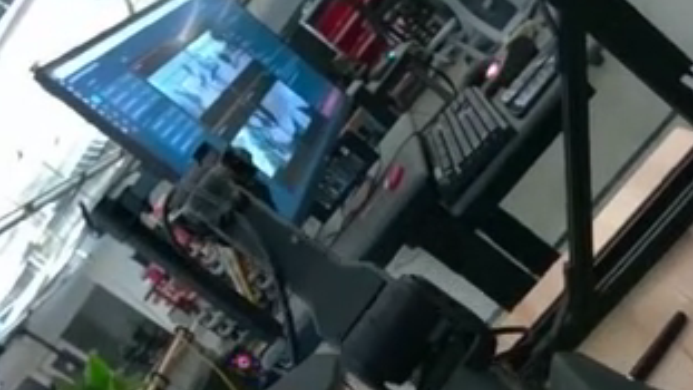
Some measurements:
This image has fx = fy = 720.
the surface at x=428, y=43–the surface at x=137, y=219 distance:
3.07 meters
the surface at x=148, y=10 vs the surface at x=569, y=268 closest:
the surface at x=569, y=268
the surface at x=373, y=47 range from camera:
4.55 meters
range to the surface at x=428, y=43:
4.12 meters
larger camera distance the surface at x=137, y=219 or the surface at x=344, y=112:
the surface at x=344, y=112
